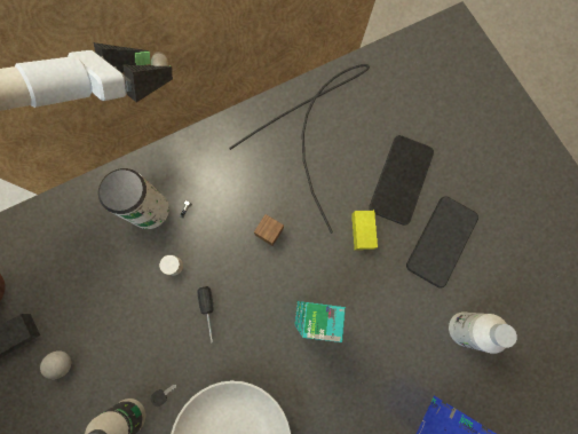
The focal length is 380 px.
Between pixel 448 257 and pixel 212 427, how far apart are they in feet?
1.511

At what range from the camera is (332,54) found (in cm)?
117.7

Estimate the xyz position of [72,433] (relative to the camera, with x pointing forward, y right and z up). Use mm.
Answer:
(565, -324, -324)

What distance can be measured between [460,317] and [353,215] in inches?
9.11

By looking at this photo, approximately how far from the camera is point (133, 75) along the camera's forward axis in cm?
44.7

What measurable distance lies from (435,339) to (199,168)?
1.593ft

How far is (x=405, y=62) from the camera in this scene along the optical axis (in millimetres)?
715

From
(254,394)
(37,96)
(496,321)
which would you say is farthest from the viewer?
(254,394)

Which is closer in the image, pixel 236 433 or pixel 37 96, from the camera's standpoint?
pixel 37 96

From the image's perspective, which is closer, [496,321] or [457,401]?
[496,321]

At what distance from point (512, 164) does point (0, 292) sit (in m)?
0.884

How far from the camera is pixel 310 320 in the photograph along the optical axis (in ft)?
1.357

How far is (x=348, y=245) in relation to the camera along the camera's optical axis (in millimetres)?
637

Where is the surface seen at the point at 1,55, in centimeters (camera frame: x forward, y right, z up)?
(65.0, -49.2, 27.7)

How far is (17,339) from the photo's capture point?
0.567 meters

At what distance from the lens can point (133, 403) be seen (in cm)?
56.0

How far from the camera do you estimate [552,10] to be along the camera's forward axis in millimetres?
1682
